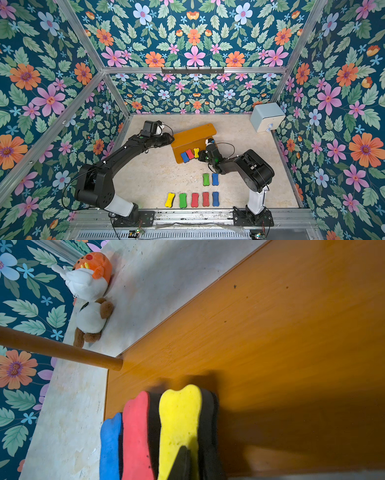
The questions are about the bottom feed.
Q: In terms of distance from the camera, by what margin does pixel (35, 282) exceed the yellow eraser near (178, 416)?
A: 425 millimeters.
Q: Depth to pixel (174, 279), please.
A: 203 millimeters.
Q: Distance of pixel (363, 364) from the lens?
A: 76 millimeters.
